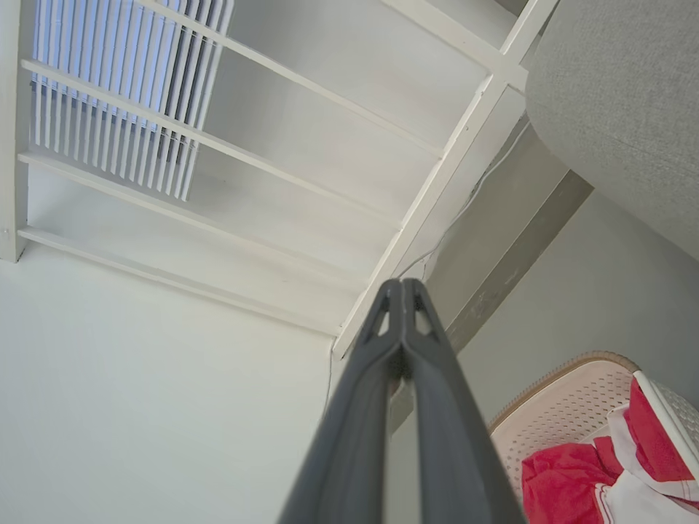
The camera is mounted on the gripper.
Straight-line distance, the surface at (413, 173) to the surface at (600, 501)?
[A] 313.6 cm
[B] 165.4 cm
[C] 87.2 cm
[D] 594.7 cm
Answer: C
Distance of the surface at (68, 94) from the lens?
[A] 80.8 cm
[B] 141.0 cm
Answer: A
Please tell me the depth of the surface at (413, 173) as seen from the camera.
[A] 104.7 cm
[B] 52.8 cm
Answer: A
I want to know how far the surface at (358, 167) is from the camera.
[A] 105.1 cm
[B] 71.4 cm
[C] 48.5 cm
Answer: A
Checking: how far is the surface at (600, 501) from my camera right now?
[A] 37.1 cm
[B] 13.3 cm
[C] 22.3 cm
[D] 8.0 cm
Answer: A
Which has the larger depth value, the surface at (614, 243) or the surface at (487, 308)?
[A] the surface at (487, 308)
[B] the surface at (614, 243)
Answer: A
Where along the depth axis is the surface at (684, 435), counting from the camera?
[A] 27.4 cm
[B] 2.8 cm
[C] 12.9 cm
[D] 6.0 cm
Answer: A
